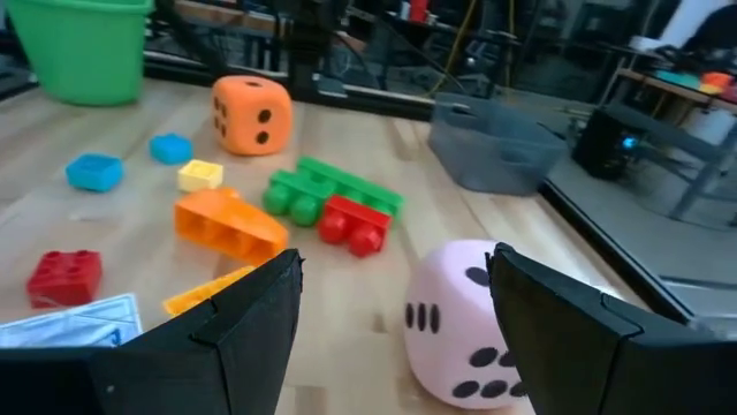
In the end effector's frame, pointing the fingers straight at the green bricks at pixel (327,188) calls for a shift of 4.9 centimetres left and 6.1 centimetres down.
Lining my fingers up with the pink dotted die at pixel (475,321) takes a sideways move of 4.7 centimetres right.
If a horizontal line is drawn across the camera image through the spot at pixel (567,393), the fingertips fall above it.
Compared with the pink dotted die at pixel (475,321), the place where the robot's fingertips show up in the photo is higher.
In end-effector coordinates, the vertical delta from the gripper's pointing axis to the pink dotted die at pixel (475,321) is 7.2 centimetres down.
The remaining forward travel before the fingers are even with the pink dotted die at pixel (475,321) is 6.8 centimetres.
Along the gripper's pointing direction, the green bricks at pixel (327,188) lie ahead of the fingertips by 25.9 centimetres.
